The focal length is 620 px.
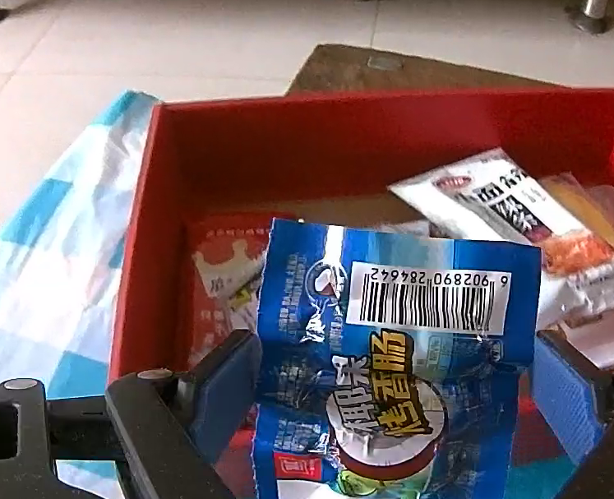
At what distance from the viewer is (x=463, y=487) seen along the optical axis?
0.135 m

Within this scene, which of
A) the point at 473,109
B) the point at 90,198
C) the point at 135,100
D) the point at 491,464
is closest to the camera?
the point at 491,464

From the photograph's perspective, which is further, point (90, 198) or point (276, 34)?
point (276, 34)

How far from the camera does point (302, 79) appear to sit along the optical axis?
1.545ft

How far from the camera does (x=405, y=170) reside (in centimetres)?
34.6

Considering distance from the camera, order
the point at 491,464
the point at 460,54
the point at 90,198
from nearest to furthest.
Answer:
the point at 491,464 < the point at 90,198 < the point at 460,54

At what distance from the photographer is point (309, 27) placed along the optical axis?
0.923 meters

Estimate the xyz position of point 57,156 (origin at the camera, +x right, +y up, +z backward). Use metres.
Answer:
(-0.349, 0.122, -0.800)

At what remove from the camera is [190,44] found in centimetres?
92.0

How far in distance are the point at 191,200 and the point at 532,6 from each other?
831mm

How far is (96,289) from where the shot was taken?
32.3 centimetres

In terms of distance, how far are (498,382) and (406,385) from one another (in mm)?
22

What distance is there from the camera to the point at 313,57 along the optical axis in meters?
0.490

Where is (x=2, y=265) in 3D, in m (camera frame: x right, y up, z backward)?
(-0.182, -0.012, -0.336)

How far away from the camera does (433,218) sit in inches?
11.85

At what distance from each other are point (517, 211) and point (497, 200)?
1.4cm

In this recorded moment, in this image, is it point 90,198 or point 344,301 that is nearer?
point 344,301

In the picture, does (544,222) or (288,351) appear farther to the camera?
(544,222)

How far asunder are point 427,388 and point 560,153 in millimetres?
260

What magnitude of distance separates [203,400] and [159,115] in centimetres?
22.9

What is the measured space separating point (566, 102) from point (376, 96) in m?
0.111

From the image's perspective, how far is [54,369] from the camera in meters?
0.294

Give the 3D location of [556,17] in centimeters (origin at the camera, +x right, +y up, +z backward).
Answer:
(41.0, 38.6, -91.2)
